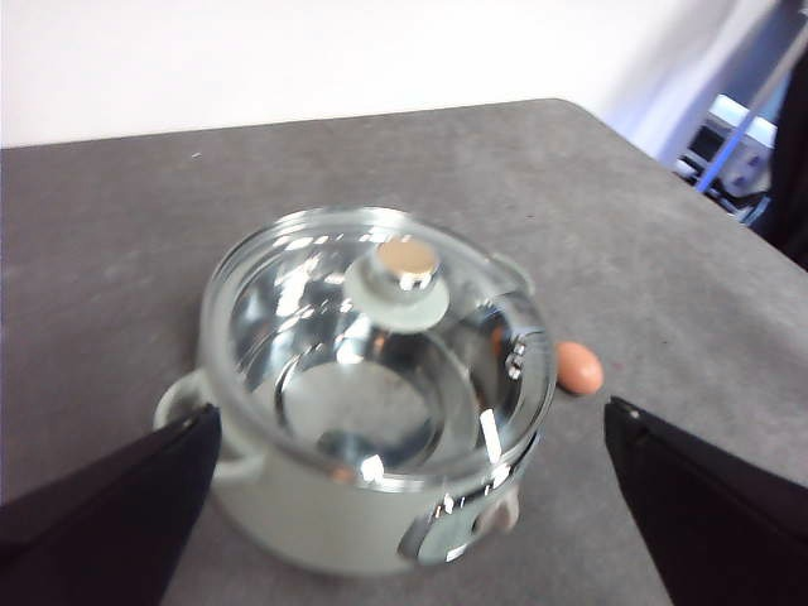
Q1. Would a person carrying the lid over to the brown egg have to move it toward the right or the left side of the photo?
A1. right

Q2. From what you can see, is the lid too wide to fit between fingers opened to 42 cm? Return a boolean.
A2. false

